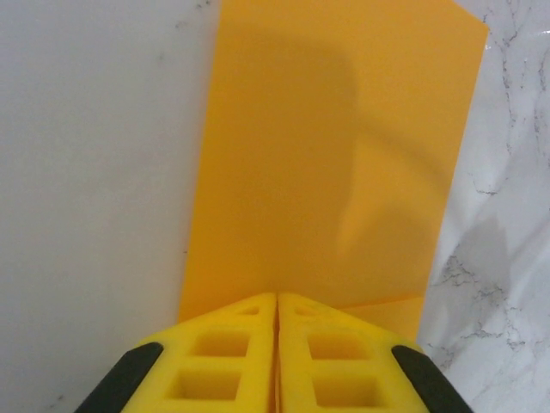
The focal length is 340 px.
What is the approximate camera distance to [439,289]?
0.141m

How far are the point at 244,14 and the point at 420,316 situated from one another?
127 millimetres

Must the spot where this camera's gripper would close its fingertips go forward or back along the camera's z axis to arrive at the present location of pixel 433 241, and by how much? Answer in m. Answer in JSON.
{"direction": "forward", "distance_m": 0.036}

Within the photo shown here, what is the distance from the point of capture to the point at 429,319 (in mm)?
141

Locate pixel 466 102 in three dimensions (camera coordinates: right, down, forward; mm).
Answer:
(73, -39, 126)

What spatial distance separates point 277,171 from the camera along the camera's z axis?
0.086 metres

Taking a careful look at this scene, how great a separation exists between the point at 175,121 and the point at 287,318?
4.9 centimetres

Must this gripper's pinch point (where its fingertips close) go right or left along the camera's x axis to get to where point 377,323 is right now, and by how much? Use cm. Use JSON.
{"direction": "right", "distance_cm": 3.6}

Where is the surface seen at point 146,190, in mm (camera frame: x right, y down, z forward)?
(-26, -3, 70)

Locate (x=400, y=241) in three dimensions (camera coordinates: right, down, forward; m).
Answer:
(0.045, 0.013, 0.119)

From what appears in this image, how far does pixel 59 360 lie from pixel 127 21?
0.221 ft

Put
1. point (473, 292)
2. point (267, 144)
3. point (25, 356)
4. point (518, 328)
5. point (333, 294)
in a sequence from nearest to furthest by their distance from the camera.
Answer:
point (25, 356) → point (267, 144) → point (333, 294) → point (473, 292) → point (518, 328)

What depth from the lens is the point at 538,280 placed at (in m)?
0.202

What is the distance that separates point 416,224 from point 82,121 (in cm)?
10.9

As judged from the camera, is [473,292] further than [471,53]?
Yes

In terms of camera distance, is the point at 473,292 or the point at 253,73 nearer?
the point at 253,73

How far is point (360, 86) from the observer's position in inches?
3.79

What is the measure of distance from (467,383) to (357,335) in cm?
15.0

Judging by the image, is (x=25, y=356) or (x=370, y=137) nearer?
(x=25, y=356)

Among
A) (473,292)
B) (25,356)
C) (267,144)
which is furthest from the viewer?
(473,292)

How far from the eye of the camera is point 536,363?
22.9 centimetres

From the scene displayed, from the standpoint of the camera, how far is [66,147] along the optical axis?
0.200ft

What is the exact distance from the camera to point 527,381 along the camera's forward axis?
22.5 cm

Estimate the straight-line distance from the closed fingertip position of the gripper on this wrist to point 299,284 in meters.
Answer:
0.010

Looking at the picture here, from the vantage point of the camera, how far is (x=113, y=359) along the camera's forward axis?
2.85 inches

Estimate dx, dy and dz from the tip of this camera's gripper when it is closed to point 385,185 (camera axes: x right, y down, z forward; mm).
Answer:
(35, -36, 15)
